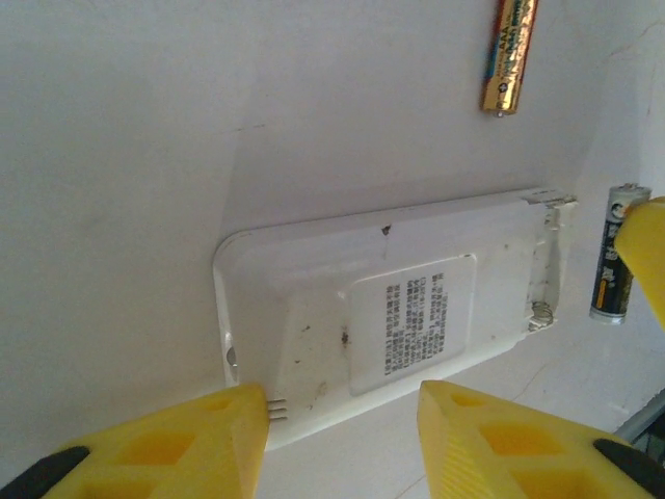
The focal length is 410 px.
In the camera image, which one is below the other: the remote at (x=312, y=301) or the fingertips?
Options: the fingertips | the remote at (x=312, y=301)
the fingertips
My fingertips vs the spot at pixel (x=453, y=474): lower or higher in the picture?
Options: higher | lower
higher
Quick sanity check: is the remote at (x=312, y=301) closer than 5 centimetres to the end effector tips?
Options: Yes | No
Yes
